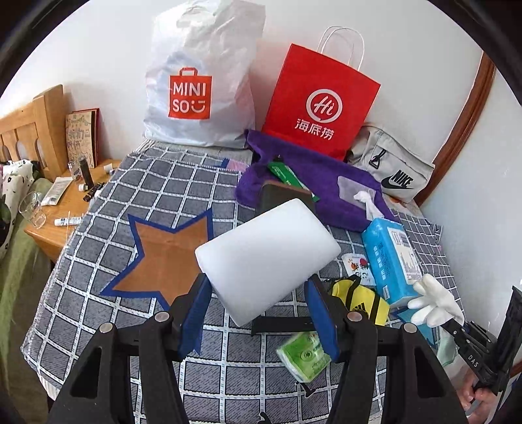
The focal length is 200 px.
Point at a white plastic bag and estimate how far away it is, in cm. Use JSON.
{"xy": [200, 102], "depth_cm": 30.2}
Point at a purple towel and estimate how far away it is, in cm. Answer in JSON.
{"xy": [319, 173], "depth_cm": 46.0}
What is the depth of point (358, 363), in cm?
4.9
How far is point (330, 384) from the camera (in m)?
0.179
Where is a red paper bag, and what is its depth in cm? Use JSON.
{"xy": [321, 100], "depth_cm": 36.8}
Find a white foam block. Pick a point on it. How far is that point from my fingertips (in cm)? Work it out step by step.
Where the fingertips would meet: at (257, 279), depth ≈ 13.1 cm
White foam block: at (254, 264), depth ≈ 10.9 cm
Ahead = object depth - fingertip depth = 10.9 - 13.1 = -2.2 cm
Right of the fingertips ≈ -0.1 cm
Down from the fingertips ≈ -1.4 cm
Distance = sqrt(ahead^2 + right^2 + down^2) = sqrt((-2.2)^2 + (-0.1)^2 + (-1.4)^2) = 2.6 cm
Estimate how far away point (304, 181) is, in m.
0.415
